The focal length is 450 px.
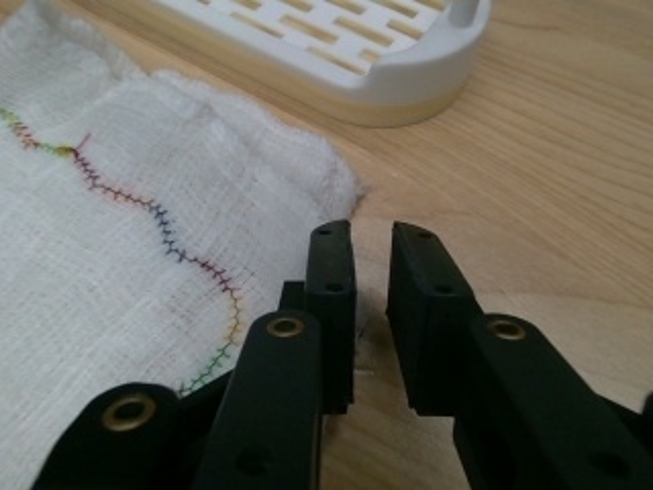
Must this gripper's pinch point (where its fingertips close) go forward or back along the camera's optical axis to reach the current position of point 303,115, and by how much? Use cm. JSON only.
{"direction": "forward", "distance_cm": 3.4}

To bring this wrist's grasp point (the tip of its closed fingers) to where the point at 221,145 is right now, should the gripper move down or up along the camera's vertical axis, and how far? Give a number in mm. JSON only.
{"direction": "up", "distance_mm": 33}

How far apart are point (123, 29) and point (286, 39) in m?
0.066

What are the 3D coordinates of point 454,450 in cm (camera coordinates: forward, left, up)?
(10.0, -2.9, -4.7)

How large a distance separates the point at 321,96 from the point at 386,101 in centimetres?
2.1

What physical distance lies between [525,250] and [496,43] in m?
0.086

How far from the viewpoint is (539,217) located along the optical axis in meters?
0.129

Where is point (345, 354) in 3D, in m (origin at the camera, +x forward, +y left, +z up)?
(0.073, -0.003, -0.018)

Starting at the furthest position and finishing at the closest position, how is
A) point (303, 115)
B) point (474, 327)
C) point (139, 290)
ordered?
point (303, 115) → point (139, 290) → point (474, 327)

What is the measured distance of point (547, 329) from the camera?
0.372 feet

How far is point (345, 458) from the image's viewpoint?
0.100 metres

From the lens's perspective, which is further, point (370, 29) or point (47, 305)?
point (370, 29)

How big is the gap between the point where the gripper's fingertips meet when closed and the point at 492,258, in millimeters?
37

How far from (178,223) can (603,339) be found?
0.115 m

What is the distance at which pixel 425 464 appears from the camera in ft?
0.325

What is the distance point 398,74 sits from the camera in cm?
12.6

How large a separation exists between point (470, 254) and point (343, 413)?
0.065m

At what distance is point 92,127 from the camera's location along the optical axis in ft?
0.441

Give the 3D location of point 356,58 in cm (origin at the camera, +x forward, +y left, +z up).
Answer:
(14.2, -1.0, 6.0)

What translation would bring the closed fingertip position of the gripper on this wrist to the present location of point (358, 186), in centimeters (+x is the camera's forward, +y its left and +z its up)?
(1.9, 0.1, 2.4)

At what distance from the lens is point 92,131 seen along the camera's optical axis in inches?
5.27

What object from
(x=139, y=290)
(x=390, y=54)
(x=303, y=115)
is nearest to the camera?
(x=139, y=290)

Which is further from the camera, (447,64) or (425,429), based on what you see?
(447,64)

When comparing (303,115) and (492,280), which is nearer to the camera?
(492,280)

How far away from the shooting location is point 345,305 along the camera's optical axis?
7.2cm

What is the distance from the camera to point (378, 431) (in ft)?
0.336
